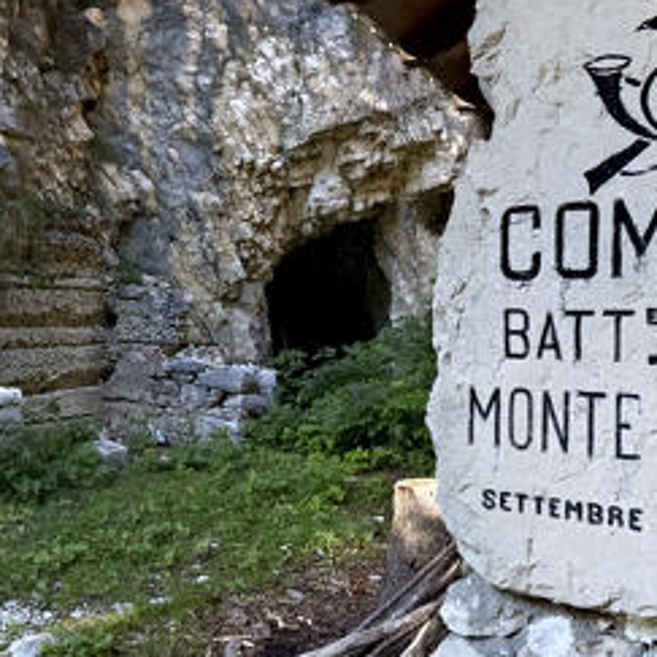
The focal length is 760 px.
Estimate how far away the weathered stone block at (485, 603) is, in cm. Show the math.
Edges: (448, 587), (525, 626)
Real size ≈ 20.6 cm
Size in pixels = √((525 - 448)² + (626 - 587)²) = 86 px
Distance = focal length × real size / size in pixels = 760 × 20.6 / 86 = 182.0 cm
